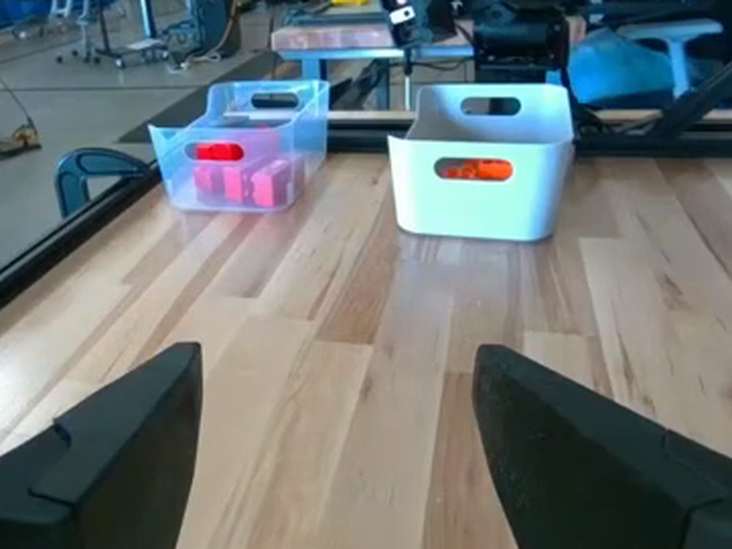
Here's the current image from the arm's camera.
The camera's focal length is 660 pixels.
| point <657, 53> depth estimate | 67 centimeters |
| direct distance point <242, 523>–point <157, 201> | 42 centimeters |
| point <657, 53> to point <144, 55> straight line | 539 centimeters |
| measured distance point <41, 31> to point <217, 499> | 602 centimeters |
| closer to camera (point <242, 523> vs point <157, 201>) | point <242, 523> |
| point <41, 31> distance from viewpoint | 523 centimeters |
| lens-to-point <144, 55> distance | 533 centimeters |
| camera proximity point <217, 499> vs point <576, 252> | point <217, 499> |
